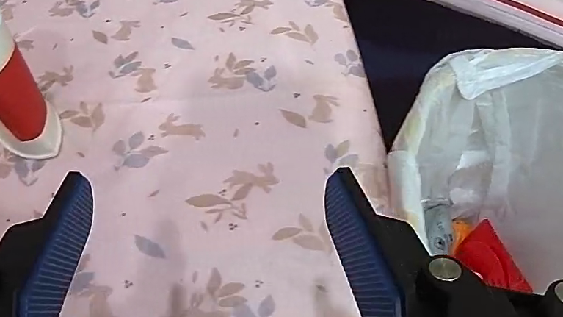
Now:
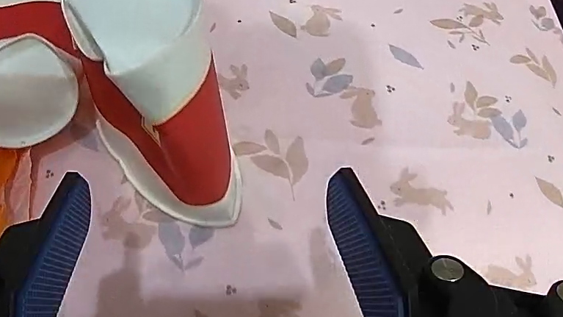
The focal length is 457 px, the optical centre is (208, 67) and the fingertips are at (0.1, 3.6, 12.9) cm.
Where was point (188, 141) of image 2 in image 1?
[10, 100]
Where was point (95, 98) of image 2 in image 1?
out of view
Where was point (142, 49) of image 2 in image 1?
out of view
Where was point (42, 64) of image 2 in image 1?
out of view
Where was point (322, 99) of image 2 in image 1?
[119, 79]
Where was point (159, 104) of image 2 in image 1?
out of view
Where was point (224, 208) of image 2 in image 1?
[48, 146]
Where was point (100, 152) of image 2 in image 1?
out of view
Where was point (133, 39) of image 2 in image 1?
out of view
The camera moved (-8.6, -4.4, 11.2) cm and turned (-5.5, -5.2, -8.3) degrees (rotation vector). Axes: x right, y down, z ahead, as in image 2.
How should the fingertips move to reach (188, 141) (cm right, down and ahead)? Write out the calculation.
Match in image 1: (10, 100)
Lens distortion: too large to triangulate
Estimated depth ≈ 13.6 cm
Right of the camera = (x - centre x) * depth / focal length = (188 - 208) * 13.6 / 457 = -0.6 cm
Down from the camera = (y - centre y) * depth / focal length = (141 - 67) * 13.6 / 457 = 2.2 cm
From the fingertips = (right, down, depth) - fingertips = (-0.6, 2.2, 13.6) - (0.1, 3.6, 12.9) = (-0.7, -1.4, 0.7) cm
If I closed now, would that point be between the fingertips? maybe
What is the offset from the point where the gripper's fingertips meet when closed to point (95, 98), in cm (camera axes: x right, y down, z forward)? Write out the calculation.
Match in image 1: out of view, so can't triangulate
Estimated depth ≈ 17.7 cm
Right of the camera ≈ -4.5 cm
Down from the camera ≈ 1.3 cm
From the fingertips = (right, down, depth) - fingertips = (-4.5, 1.3, 17.7) - (0.1, 3.6, 12.9) = (-4.6, -2.3, 4.8) cm
If I closed now, would that point be between the fingertips? no
